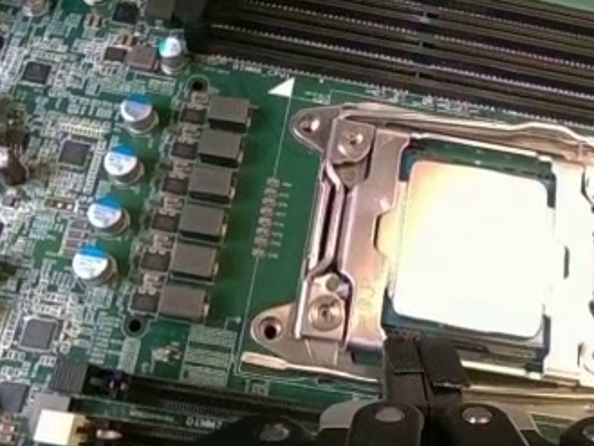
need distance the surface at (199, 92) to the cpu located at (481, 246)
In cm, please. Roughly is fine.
9 centimeters
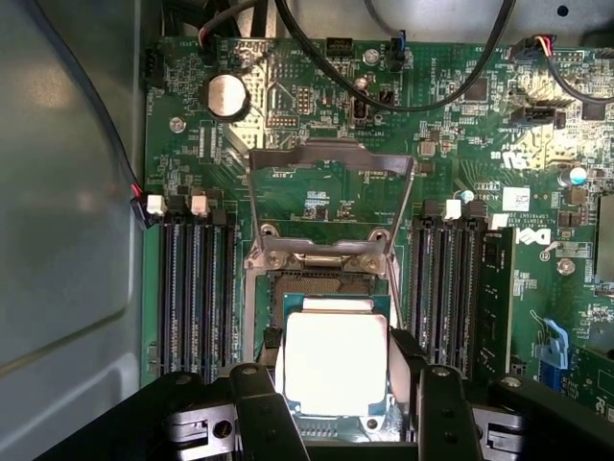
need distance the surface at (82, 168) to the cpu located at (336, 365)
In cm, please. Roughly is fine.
12 centimeters
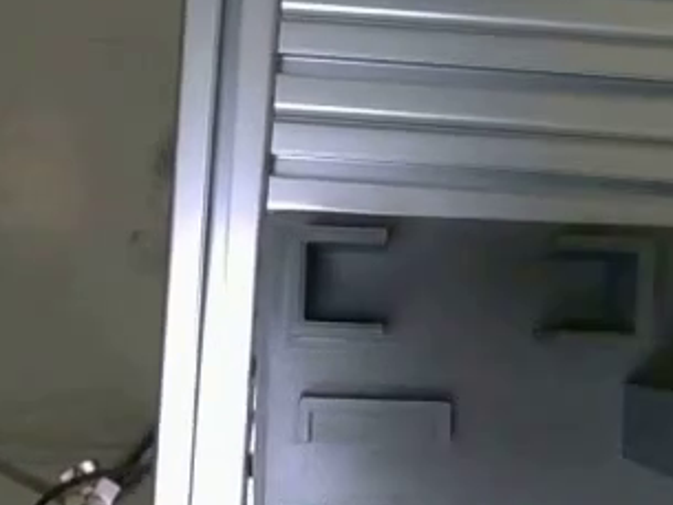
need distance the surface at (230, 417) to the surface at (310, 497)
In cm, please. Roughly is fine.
5 centimeters
